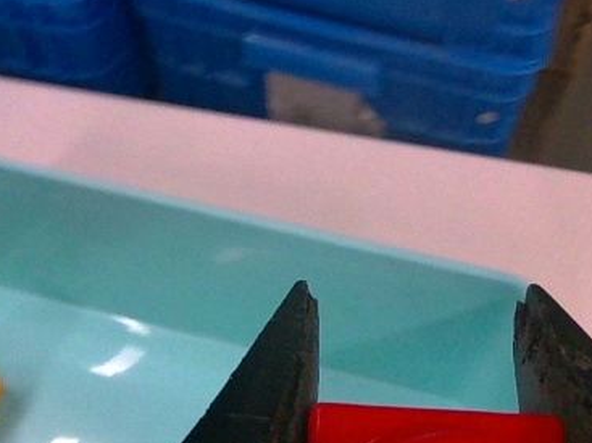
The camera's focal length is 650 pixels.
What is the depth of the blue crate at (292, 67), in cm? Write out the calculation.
True size ≈ 29.0 cm
Edge pixels: (145, 36), (516, 116)
Size in the image = sqrt((516 - 145)^2 + (116 - 36)^2) = 380 px
Depth = focal length * true size / size in the image = 650 * 29.0 / 380 = 49.6 cm
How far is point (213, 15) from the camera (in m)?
0.464
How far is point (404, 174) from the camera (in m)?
0.419
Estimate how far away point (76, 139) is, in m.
0.419
